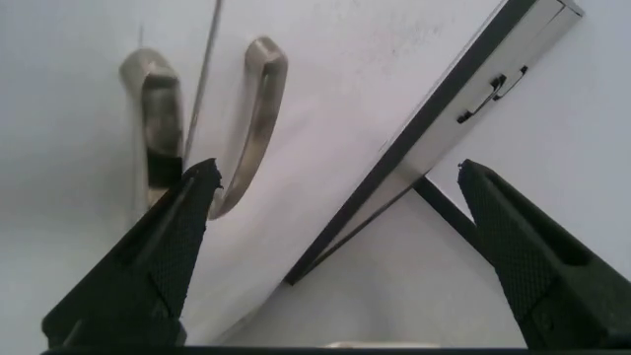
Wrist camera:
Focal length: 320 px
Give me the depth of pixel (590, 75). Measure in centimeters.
83.4 centimeters
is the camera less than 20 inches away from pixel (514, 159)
no
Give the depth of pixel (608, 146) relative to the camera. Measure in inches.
34.2 inches
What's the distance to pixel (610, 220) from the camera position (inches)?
36.6 inches
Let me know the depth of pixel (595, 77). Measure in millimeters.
827 millimeters
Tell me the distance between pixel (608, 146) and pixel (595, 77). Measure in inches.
7.7 inches
